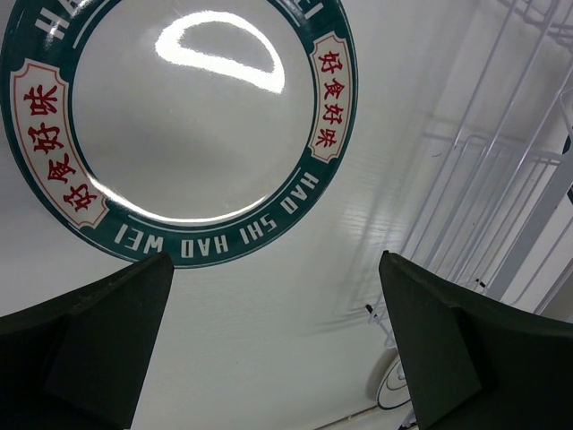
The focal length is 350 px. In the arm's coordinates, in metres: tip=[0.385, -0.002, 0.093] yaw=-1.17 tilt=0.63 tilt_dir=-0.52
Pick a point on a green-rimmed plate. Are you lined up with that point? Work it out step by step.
Green-rimmed plate: pixel (206, 116)
Where the gripper would land if it went straight down: (209, 190)
Error right in the image ≈ 0.003 m
Error up in the image ≈ 0.043 m
Image right, in the arm's axes = (cos(yaw), sin(yaw)) = (cos(-1.17), sin(-1.17)) = (0.390, -0.921)
Image up, in the arm's axes = (-sin(yaw), cos(yaw)) = (0.921, 0.390)
Move = error right × image right + error up × image up = 0.003 × (0.390, -0.921) + 0.043 × (0.921, 0.390) = (0.041, 0.014) m
New position = tip + move = (0.385, -0.002) + (0.041, 0.014) = (0.426, 0.012) m
Distance to move = √(0.041² + 0.014²) = 0.043 m
Lined up (within 0.02 m)? 0.043 ≥ 0.02, so no
